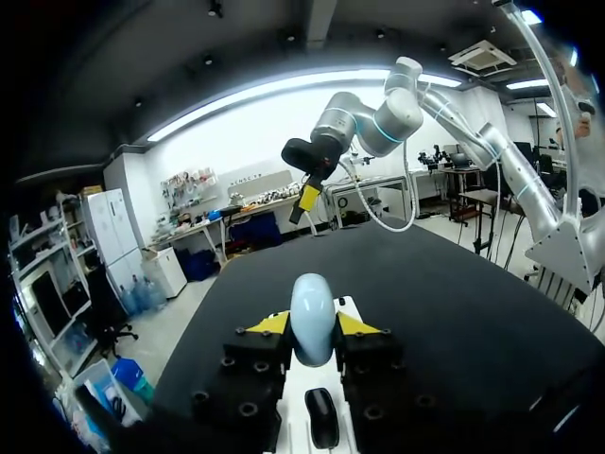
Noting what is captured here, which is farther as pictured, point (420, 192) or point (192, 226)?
point (420, 192)

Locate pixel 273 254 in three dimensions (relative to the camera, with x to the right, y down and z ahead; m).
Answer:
(-0.149, 0.058, 0.681)

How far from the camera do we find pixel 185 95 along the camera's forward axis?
202.5 centimetres

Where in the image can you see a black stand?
(321,416)

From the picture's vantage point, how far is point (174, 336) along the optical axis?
1412 millimetres

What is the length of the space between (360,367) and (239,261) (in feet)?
2.318

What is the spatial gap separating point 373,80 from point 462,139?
3362mm

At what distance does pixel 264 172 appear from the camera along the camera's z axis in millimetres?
2940

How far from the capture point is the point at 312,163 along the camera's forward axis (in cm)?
35.3

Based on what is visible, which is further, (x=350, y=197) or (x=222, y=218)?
(x=350, y=197)

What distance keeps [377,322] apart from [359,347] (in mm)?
251

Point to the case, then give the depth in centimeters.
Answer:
(312, 317), 8.6 centimeters

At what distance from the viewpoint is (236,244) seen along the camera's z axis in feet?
9.022

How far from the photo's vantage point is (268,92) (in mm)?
2591

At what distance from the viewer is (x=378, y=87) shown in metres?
2.693

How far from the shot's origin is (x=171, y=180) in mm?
2757

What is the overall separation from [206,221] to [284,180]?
1.339m

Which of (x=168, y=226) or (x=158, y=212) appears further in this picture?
(x=158, y=212)

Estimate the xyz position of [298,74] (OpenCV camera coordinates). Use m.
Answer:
(-0.258, -2.318, 2.106)
